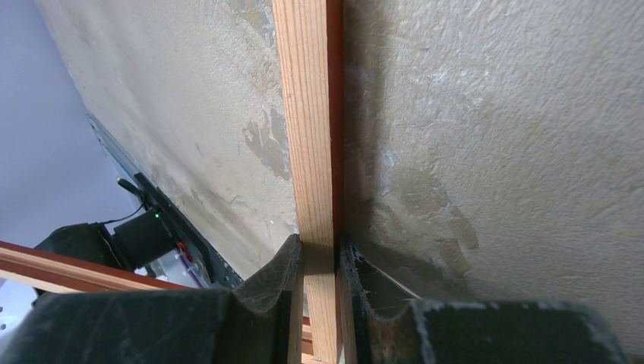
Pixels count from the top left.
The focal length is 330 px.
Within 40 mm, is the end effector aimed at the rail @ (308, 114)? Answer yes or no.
no
